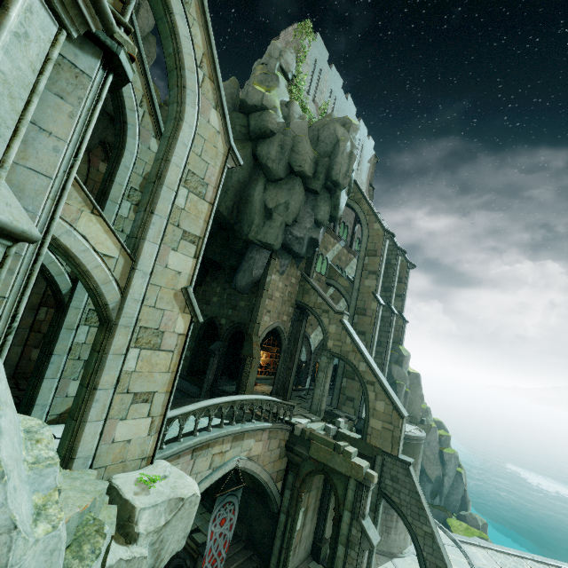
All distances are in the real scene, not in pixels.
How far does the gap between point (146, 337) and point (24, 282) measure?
5821mm

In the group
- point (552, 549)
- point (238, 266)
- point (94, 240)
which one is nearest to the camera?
point (94, 240)

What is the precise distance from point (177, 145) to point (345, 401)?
21.6m

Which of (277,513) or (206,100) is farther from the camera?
(277,513)

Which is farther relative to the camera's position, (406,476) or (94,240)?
(406,476)

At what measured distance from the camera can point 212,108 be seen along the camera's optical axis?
1011 cm

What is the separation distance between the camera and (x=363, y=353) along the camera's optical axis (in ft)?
62.6

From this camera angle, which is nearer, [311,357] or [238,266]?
[238,266]

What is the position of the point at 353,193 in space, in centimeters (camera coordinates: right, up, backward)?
(693, 904, -2823)

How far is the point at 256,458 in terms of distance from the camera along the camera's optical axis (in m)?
14.3

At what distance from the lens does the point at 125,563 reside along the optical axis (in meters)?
6.58

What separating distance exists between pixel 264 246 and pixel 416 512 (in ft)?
58.9

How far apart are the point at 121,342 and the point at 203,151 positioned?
22.4ft

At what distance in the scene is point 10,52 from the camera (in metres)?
2.62

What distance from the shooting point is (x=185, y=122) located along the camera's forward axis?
923cm

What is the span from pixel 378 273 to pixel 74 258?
21.8 meters

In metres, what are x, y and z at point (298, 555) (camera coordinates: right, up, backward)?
(0.85, -15.83, -16.58)

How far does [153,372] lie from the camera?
9109 millimetres

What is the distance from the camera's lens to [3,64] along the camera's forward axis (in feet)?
8.48

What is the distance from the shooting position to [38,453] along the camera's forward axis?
2873mm

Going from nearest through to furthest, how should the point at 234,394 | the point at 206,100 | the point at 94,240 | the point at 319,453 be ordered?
the point at 94,240
the point at 206,100
the point at 319,453
the point at 234,394

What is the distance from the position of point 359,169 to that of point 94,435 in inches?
1394

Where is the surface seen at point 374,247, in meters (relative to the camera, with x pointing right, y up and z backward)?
(8.06, 3.29, -25.41)
